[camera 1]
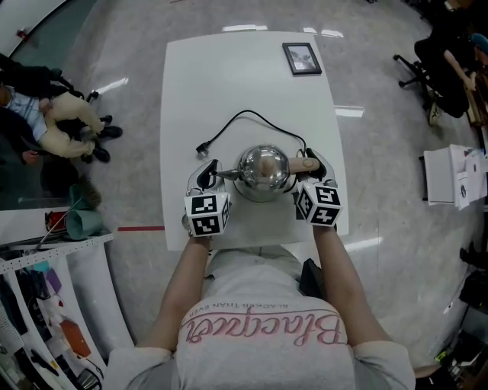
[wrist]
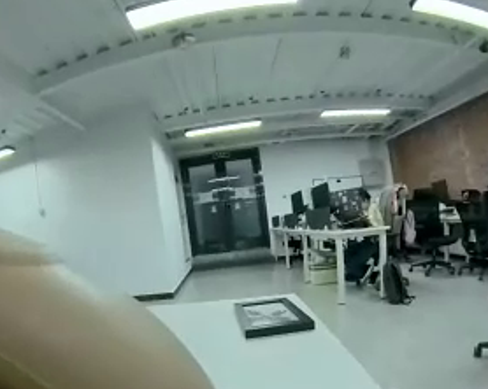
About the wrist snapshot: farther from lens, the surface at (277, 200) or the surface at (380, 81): The surface at (277, 200).
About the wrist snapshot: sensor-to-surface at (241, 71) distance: 3.5 m.
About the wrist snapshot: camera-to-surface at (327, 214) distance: 2.9 m.
